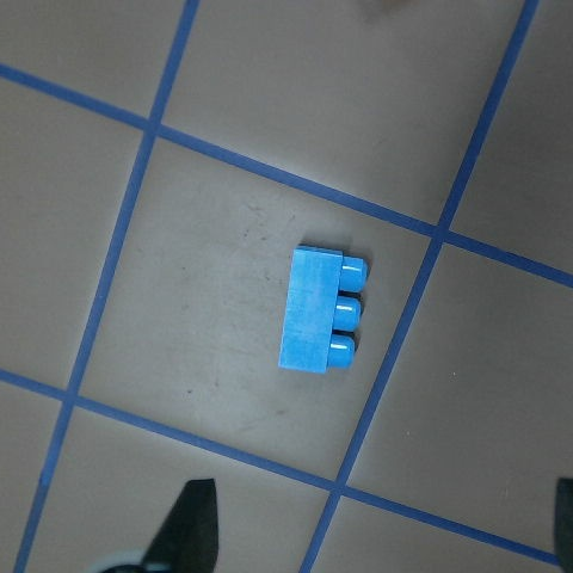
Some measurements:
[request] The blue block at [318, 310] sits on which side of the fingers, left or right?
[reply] Left.
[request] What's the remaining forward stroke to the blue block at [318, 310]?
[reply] ~0.269 m.
